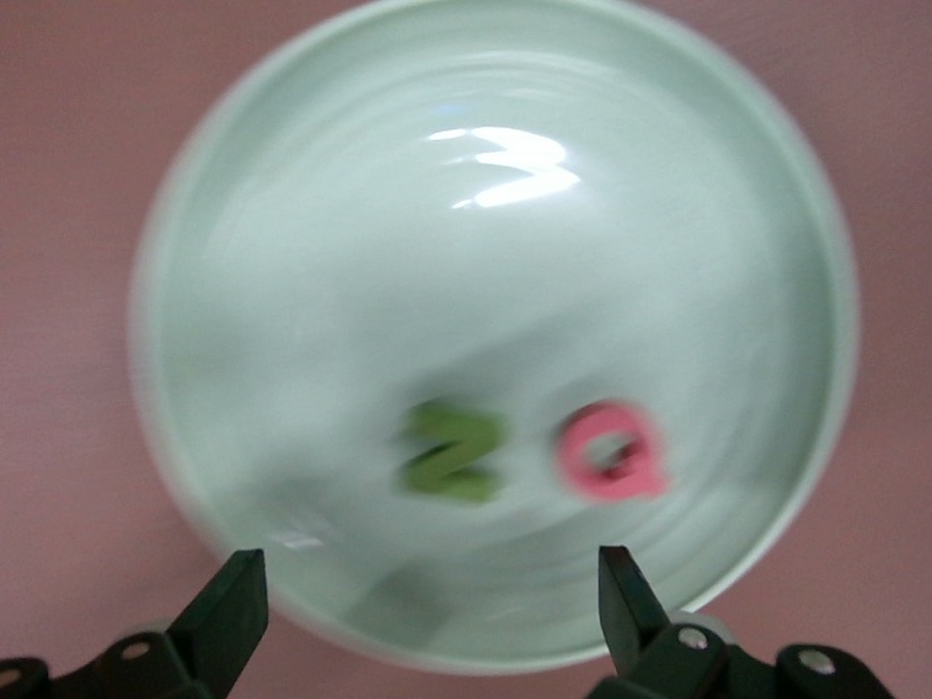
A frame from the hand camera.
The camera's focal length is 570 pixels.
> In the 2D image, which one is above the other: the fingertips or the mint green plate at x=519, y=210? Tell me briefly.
In the 2D image, the mint green plate at x=519, y=210 is above the fingertips.
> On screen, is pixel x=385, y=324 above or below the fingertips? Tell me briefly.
Pixel x=385, y=324 appears above the fingertips in the picture.
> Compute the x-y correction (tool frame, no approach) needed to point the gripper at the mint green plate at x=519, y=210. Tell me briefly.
Shift 26 millimetres to the right and 101 millimetres up.
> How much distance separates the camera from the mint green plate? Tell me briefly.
About 167 millimetres.
